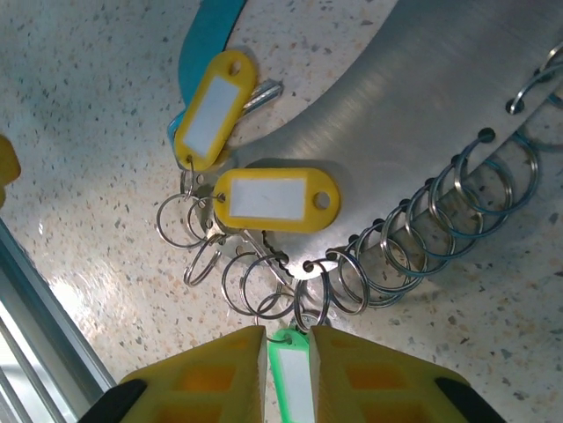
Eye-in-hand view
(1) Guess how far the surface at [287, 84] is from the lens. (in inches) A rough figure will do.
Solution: I'd estimate 5 inches.
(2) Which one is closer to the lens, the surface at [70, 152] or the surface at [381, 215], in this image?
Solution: Pretty sure it's the surface at [381, 215].
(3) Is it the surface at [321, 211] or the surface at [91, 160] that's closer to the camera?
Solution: the surface at [321, 211]
